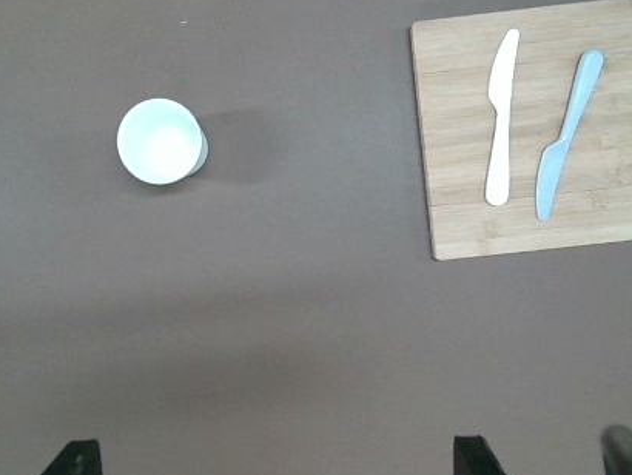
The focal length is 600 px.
<question>will need to grip the cup at pixel x=164, y=148, how wide is it
[1] 3.0 in [2] 31.9 in [3] 14.6 in [4] 6.6 in</question>
<answer>1</answer>
<question>How far apart are the cup at pixel x=164, y=148 and the cutting board at pixel x=623, y=188 in real space, point to point?
[1] 17.9 in [2] 29.4 in</question>
<answer>1</answer>
